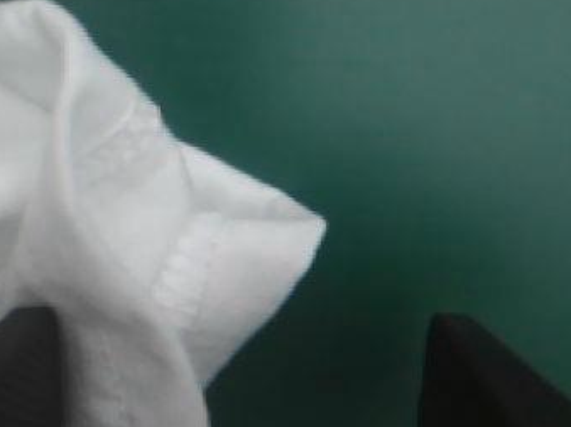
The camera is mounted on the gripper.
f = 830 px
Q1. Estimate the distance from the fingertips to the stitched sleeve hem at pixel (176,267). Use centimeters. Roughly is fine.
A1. I'd put it at 2 cm.

